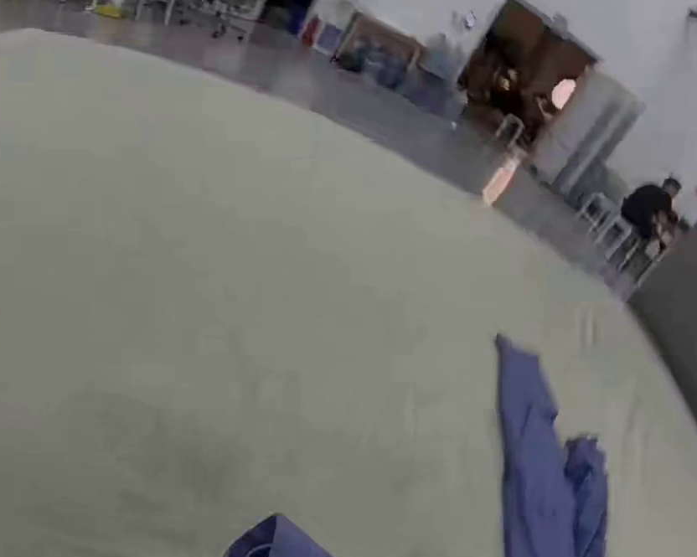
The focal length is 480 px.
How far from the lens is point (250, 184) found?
716 mm

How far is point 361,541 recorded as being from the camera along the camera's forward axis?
0.325 m

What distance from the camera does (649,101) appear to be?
21.066ft

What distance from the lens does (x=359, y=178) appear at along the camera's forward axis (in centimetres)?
96.0

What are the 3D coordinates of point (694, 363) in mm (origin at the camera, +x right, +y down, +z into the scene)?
(939, 162, 1073)

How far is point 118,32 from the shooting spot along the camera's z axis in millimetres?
3337

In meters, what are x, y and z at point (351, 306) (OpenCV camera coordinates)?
(0.004, 0.034, 0.572)

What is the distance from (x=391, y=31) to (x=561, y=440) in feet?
20.459

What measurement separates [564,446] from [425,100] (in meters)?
5.947

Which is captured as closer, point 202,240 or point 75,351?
point 75,351

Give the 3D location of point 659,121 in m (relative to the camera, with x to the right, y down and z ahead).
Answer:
(4.896, -2.813, 6.563)

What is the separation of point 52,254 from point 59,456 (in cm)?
23.0

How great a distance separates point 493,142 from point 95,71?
6.813 m

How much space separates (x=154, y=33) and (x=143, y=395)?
14.189 feet

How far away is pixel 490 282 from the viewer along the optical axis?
0.869 m

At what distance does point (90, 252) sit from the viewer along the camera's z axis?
442 mm

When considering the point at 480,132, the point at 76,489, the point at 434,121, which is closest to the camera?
the point at 76,489

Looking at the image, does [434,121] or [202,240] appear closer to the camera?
[202,240]

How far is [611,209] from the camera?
5.428 m

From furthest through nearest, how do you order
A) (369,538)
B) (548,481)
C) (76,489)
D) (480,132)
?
(480,132) → (548,481) → (369,538) → (76,489)

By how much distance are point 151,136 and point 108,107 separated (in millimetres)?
128

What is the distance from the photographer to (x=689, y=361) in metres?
1.096
